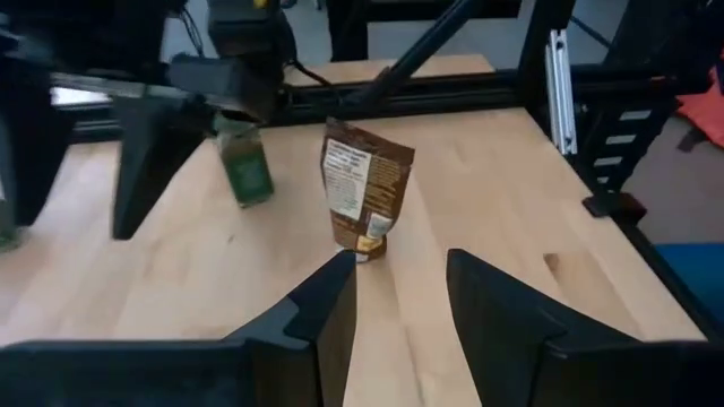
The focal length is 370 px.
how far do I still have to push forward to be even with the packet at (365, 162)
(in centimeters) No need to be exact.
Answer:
18 cm
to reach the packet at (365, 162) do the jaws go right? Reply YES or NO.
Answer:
NO
